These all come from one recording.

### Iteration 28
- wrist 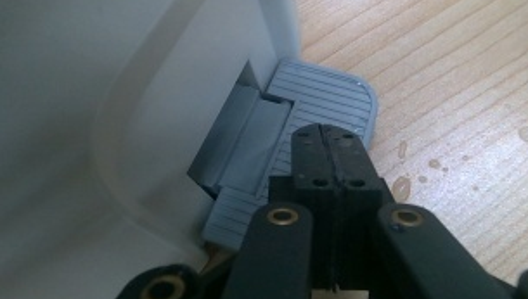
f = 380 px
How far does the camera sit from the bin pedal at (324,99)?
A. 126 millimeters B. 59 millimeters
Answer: A. 126 millimeters
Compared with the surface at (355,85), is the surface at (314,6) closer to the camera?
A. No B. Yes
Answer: A. No

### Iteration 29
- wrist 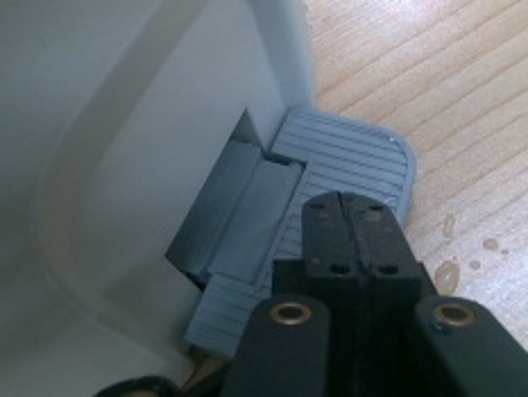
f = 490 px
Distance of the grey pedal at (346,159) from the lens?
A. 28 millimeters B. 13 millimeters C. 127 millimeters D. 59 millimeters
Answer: C. 127 millimeters
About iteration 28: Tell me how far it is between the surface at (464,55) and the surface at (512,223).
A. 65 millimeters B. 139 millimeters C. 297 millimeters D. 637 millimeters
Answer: A. 65 millimeters
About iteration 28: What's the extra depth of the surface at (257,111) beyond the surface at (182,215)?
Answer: 21 millimeters
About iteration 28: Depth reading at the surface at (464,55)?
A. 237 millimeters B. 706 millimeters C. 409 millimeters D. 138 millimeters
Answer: D. 138 millimeters
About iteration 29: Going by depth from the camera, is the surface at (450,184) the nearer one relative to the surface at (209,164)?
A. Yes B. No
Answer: B. No
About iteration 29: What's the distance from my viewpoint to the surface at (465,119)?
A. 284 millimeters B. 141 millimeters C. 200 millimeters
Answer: B. 141 millimeters
